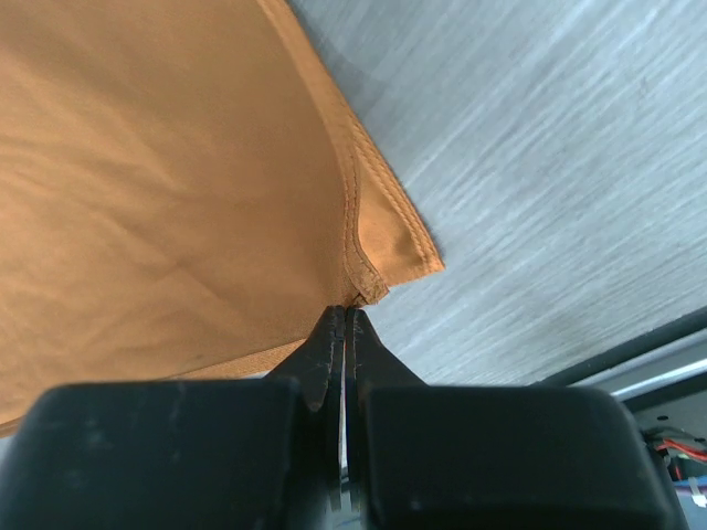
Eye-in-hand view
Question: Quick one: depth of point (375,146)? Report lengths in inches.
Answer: That's 6.5 in.

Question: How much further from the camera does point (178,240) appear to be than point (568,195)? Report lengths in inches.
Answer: 1.2 in behind.

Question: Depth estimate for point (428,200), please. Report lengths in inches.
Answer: Depth: 7.1 in.

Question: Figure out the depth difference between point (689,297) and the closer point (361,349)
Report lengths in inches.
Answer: It's 3.9 in deeper.

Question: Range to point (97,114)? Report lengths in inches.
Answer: It's 6.5 in away.

